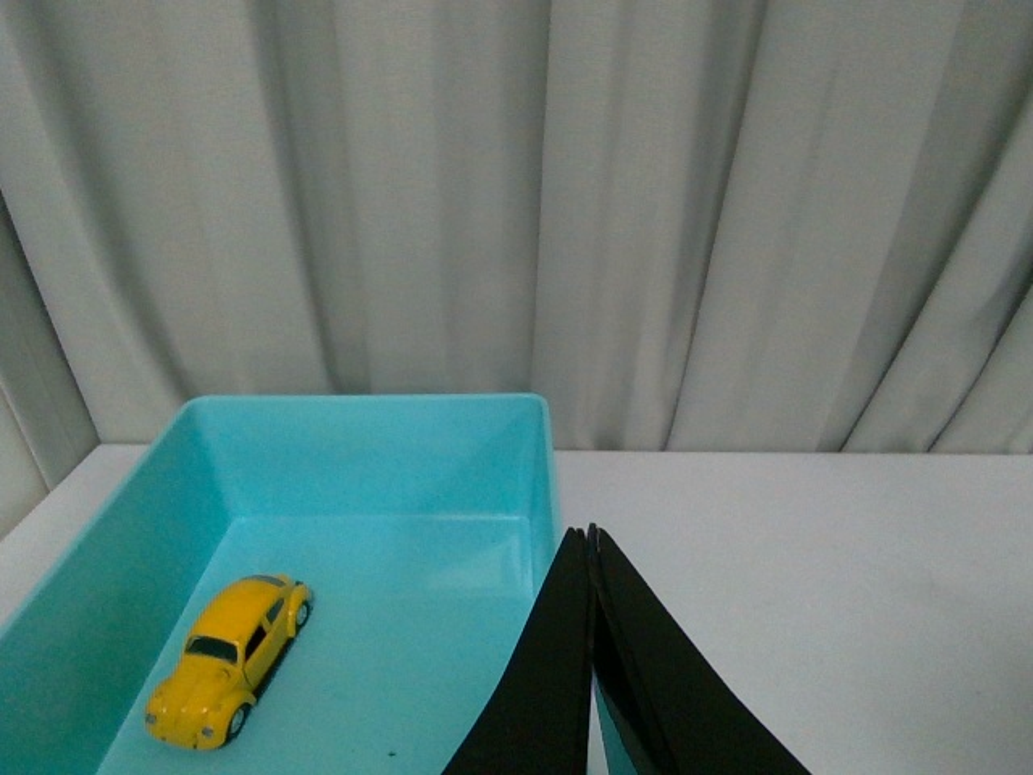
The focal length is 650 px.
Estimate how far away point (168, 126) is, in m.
0.414
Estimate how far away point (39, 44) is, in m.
0.389
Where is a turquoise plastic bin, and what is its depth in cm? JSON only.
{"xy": [407, 504], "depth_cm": 47.2}
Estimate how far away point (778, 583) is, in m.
0.439
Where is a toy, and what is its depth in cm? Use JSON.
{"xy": [199, 709], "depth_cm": 31.3}
